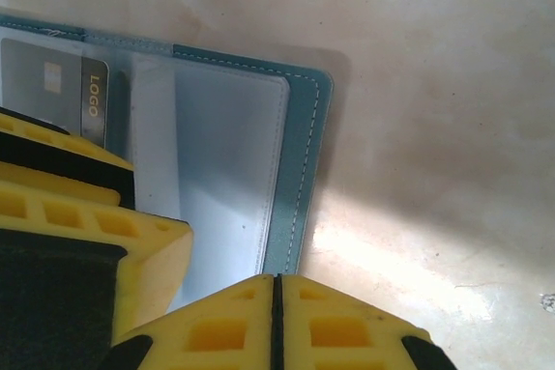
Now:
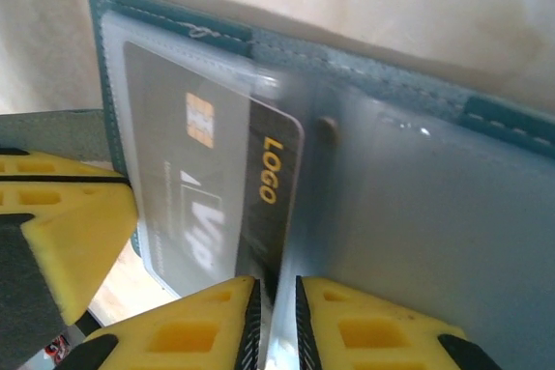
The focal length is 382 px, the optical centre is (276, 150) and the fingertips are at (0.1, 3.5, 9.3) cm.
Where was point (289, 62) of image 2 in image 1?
[103, 43]
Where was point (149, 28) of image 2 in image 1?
[20, 31]
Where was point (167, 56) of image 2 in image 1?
[32, 43]
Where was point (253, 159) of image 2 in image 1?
[85, 92]
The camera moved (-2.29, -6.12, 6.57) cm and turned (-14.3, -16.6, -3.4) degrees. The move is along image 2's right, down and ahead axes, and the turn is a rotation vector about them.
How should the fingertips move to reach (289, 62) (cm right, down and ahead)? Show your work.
Same point in image 1: (103, 43)
Lens distortion: small
Corrected for the turn = (103, 43) rotated by (14.3, 16.6, 3.4) degrees = (223, -63)
Shift in y = -63 - 62 = -125 px
Pixels from centre = -63 - 150 = -213 px
Depth = (focal length · move down - pixels from centre · move ahead) / shift = (382 · (-6.12) - (-213) · 6.57) / (-125) = (-2337.84 - (-1399.41)) / (-125) = -938.43 / (-125) = 7.5 cm
Right of the camera = (x - centre x) · depth / focal length = (289 - 276) · 7.5 / 382 = 0.3 cm
Down from the camera = (y - centre y) · depth / focal length = (62 - 150) · 7.5 / 382 = -1.7 cm
Offset = (right, down, depth) - fingertips = (0.3, -1.7, 7.5) - (0.1, 3.5, 9.3) = (0.2, -5.2, -1.8) cm
Would the fingertips close on that exact spot? no
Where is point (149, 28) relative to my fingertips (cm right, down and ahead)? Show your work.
Same point in image 1: (20, 31)
Lens distortion: small
Corrected for the turn = (20, 31) rotated by (14.3, 16.6, 3.4) degrees = (149, -71)
Shift in y = -71 - 28 = -99 px
Pixels from centre = -71 - 150 = -221 px
Depth = (focal length · move down - pixels from centre · move ahead) / shift = (382 · (-6.12) - (-221) · 6.57) / (-99) = (-2337.84 - (-1451.97)) / (-99) = -885.87 / (-99) = 8.9 cm
Right of the camera = (x - centre x) · depth / focal length = (149 - 276) · 8.9 / 382 = -3.0 cm
Down from the camera = (y - centre y) · depth / focal length = (28 - 150) · 8.9 / 382 = -2.8 cm
Offset = (right, down, depth) - fingertips = (-3.0, -2.8, 8.9) - (0.1, 3.5, 9.3) = (-3.1, -6.3, -0.4) cm
Would the fingertips close on that exact spot? no
